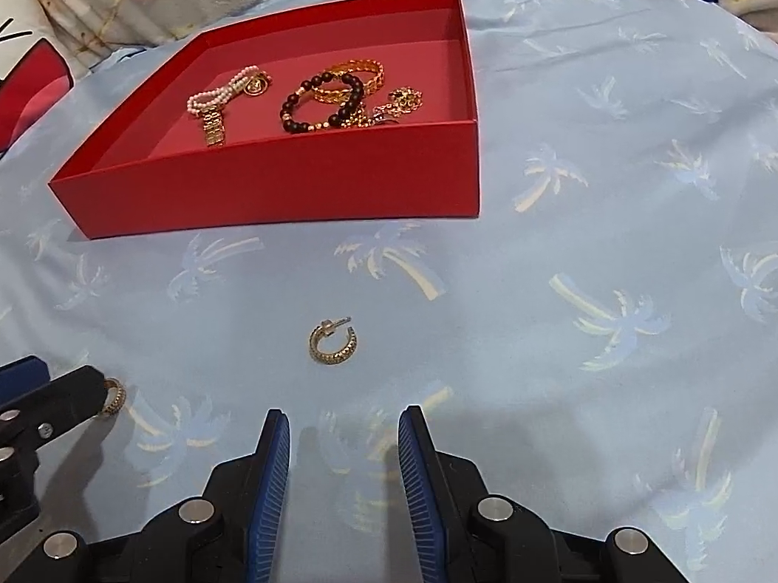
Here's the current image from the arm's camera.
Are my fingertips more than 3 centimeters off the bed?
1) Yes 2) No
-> 2)
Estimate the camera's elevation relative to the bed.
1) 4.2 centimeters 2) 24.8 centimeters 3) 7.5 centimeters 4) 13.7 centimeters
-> 4)
